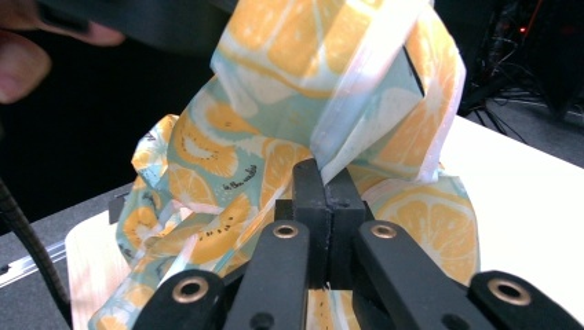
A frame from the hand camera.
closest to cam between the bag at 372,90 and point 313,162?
bag at 372,90
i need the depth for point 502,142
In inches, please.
17.6
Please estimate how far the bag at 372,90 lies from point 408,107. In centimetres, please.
1.7
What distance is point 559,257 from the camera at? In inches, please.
12.0
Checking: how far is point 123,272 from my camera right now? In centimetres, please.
33.7
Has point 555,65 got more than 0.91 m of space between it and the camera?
Yes.
